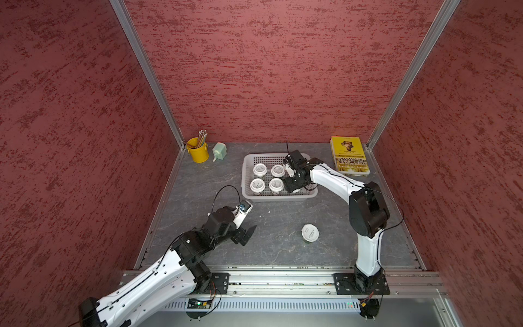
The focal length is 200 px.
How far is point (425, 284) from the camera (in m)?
0.772
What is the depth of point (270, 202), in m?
0.975
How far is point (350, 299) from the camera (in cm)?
72.7
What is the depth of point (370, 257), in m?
0.596
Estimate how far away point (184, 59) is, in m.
0.875
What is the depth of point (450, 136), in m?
0.732
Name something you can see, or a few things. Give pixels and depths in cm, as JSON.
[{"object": "yellow pencil cup", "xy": [200, 154], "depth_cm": 110.5}, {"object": "aluminium base rail", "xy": [423, 281], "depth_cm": 77.3}, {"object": "pencils bunch", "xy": [202, 135], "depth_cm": 104.2}, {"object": "yellow book", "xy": [348, 154], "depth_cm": 113.4}]
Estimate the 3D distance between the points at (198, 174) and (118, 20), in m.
0.713
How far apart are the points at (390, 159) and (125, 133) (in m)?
1.270
